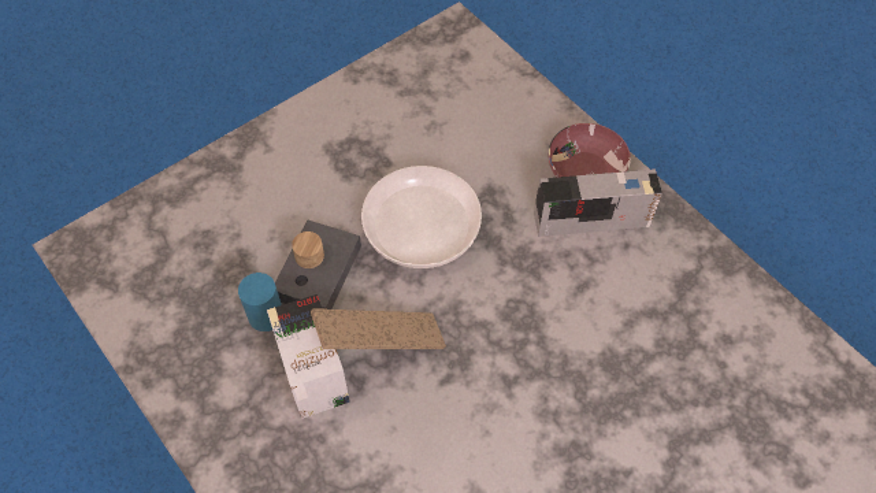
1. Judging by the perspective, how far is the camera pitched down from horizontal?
58°
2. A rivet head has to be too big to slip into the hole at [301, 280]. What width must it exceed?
1.3 centimeters
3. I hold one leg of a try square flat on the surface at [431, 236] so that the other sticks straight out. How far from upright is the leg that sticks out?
0°
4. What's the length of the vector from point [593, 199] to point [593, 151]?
12.8 centimeters
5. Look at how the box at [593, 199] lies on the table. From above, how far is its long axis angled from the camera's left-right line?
6°
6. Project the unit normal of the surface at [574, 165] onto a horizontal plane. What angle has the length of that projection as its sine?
1°
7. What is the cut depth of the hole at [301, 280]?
1.0 centimeters
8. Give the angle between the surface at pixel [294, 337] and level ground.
0°
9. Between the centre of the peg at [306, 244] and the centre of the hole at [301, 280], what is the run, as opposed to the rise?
3.1 centimeters
